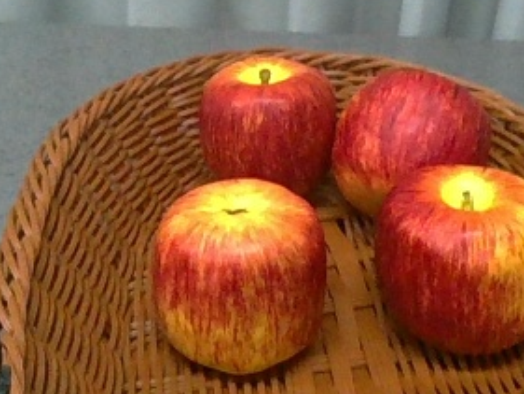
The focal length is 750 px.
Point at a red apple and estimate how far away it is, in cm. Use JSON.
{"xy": [413, 118], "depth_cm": 32.0}
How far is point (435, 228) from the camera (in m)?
0.265
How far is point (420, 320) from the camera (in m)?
0.276
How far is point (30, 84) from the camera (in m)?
0.537
